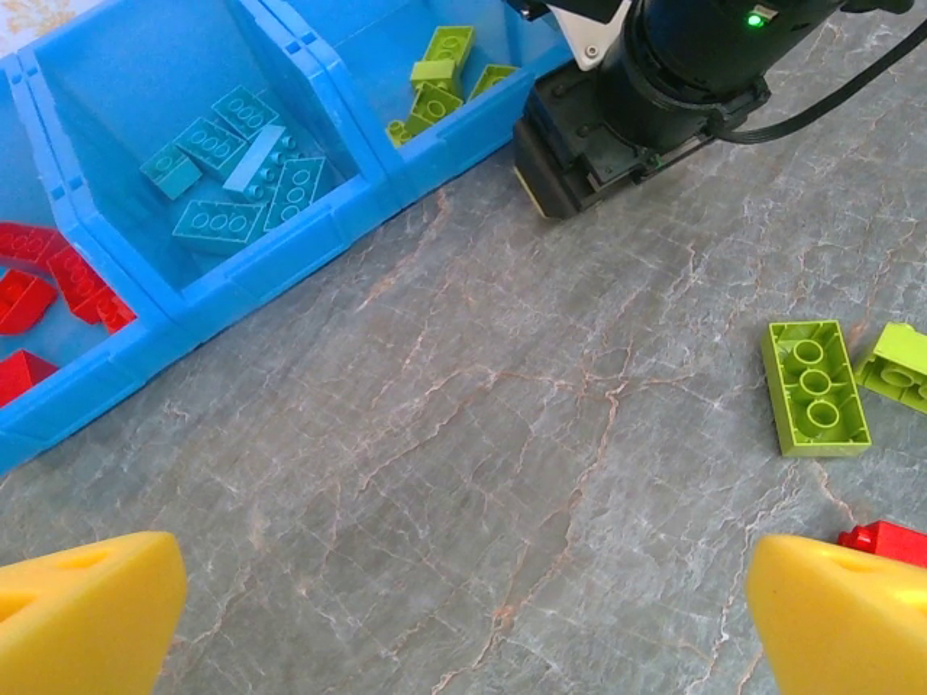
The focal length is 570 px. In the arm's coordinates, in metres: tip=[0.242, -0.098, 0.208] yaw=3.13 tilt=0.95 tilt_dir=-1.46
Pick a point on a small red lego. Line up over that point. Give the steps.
Small red lego: pixel (884, 539)
Where the gripper would land: (544, 620)
Gap right in the picture ≈ 0.140 m
Gap up in the picture ≈ 0.026 m
Picture right, in the arm's axes = (cos(yaw), sin(yaw)) = (cos(3.13), sin(3.13)) = (-1.000, 0.012)
Picture up, in the arm's axes = (-sin(yaw), cos(yaw)) = (-0.012, -1.000)
Move = gap right * picture right + gap up * picture up = 0.140 * (-1.000, 0.012) + 0.026 * (-0.012, -1.000) = (-0.140, -0.024) m
New position = tip + move = (0.242, -0.098) + (-0.140, -0.024) = (0.102, -0.122) m
Distance to move = sqrt((-0.140)^2 + (-0.024)^2) = 0.142 m
Lined up to begin with (within 0.02 m)? 0.142 >= 0.02, so no
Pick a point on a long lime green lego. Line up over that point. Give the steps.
Long lime green lego: pixel (806, 361)
Where the gripper would land: (544, 620)
Gap right in the picture ≈ 0.136 m
Gap up in the picture ≈ 0.110 m
Picture right, in the arm's axes = (cos(yaw), sin(yaw)) = (cos(3.13), sin(3.13)) = (-1.000, 0.012)
Picture up, in the arm's axes = (-sin(yaw), cos(yaw)) = (-0.012, -1.000)
Move = gap right * picture right + gap up * picture up = 0.136 * (-1.000, 0.012) + 0.110 * (-0.012, -1.000) = (-0.137, -0.108) m
New position = tip + move = (0.242, -0.098) + (-0.137, -0.108) = (0.105, -0.206) m
Distance to move = sqrt((-0.137)^2 + (-0.108)^2) = 0.174 m
Lined up to begin with (within 0.02 m)? 0.174 >= 0.02, so no
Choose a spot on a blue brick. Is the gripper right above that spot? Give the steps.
Blue brick: pixel (213, 228)
Where the gripper would land: (544, 620)
Gap right in the picture ≈ -0.207 m
Gap up in the picture ≈ 0.248 m
Picture right, in the arm's axes = (cos(yaw), sin(yaw)) = (cos(3.13), sin(3.13)) = (-1.000, 0.012)
Picture up, in the arm's axes = (-sin(yaw), cos(yaw)) = (-0.012, -1.000)
Move = gap right * picture right + gap up * picture up = -0.207 * (-1.000, 0.012) + 0.248 * (-0.012, -1.000) = (0.204, -0.250) m
New position = tip + move = (0.242, -0.098) + (0.204, -0.250) = (0.446, -0.348) m
Distance to move = sqrt(0.204^2 + (-0.250)^2) = 0.323 m
Lined up (within 0.02 m)? 0.323 >= 0.02, so no
